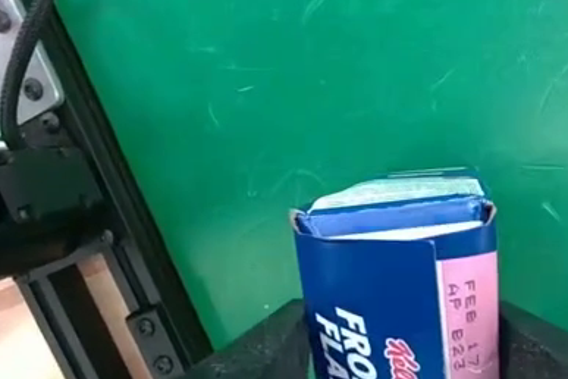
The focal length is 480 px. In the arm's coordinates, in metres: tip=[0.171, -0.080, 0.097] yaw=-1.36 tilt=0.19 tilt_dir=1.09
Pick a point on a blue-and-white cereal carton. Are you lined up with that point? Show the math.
Blue-and-white cereal carton: at (395, 334)
Where the gripper would land: (400, 319)
Offset right in the picture ≈ 0.000 m
Offset up in the picture ≈ 0.005 m, ignoring height (the point only appears below the landing spot because of the viewpoint)
Picture right, in the arm's axes = (cos(yaw), sin(yaw)) = (cos(-1.36), sin(-1.36)) = (0.209, -0.978)
Picture up, in the arm's axes = (-sin(yaw), cos(yaw)) = (0.978, 0.209)
Move = offset right * picture right + offset up * picture up = 0.000 * (0.209, -0.978) + 0.005 * (0.978, 0.209) = (0.005, 0.001) m
Goal = tip + move = (0.171, -0.080) + (0.005, 0.001) = (0.176, -0.079) m
Length of the move = sqrt(0.005^2 + 0.001^2) = 0.005 m
Lined up (within 0.02 m)? 0.005 < 0.02, so yes
